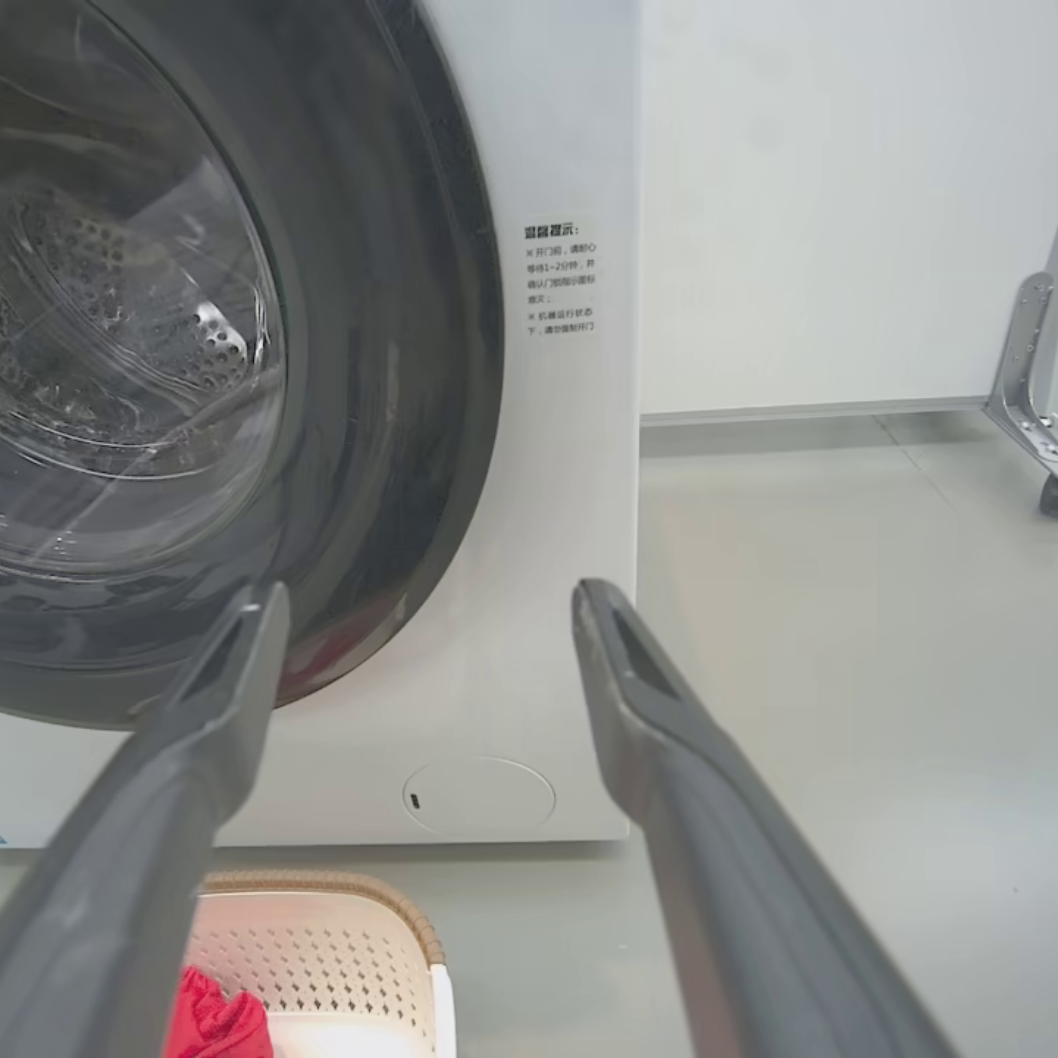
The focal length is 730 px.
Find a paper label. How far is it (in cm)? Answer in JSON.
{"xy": [554, 244], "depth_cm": 30.3}
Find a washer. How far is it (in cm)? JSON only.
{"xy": [72, 313], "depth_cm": 39.1}
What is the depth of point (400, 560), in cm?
37.2
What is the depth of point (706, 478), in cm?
104.6
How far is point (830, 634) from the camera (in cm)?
75.4
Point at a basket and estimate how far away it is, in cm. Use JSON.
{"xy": [313, 938], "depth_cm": 46.2}
